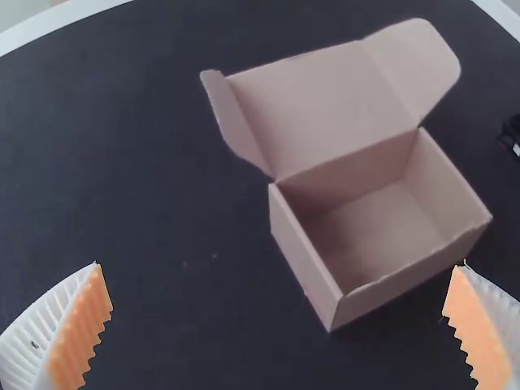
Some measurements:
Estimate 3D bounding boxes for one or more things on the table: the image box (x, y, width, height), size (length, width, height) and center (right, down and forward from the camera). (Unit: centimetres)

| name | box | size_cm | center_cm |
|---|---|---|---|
| open cardboard box | [201, 20, 291, 311] | [24.6, 23.4, 16.8] | [9.1, -3.4, 42.5] |

